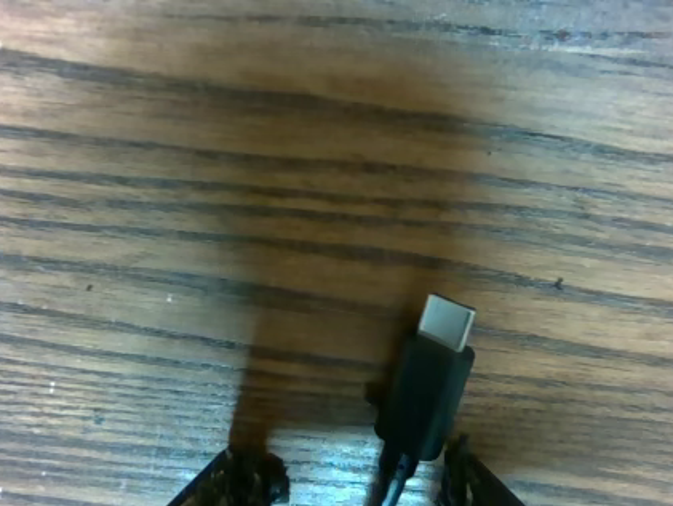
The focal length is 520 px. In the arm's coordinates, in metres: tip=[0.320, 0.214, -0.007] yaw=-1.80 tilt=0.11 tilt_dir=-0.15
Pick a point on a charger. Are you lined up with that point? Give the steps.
Charger: pixel (421, 399)
Spot straight below the gripper: (356, 466)
Error right in the picture ≈ 0.011 m
Error up in the picture ≈ 0.018 m
Picture right, in the arm's axes = (cos(yaw), sin(yaw)) = (cos(-1.80), sin(-1.80)) = (-0.227, -0.974)
Picture up, in the arm's axes = (-sin(yaw), cos(yaw)) = (0.974, -0.227)
Move = error right × picture right + error up × picture up = 0.011 × (-0.227, -0.974) + 0.018 × (0.974, -0.227) = (0.015, -0.015) m
Target = tip + move = (0.320, 0.214) + (0.015, -0.015) = (0.335, 0.199) m
Distance to move = √(0.015² + (-0.015)²) = 0.021 m
Lined up (within 0.02 m)? 0.021 ≥ 0.02, so no
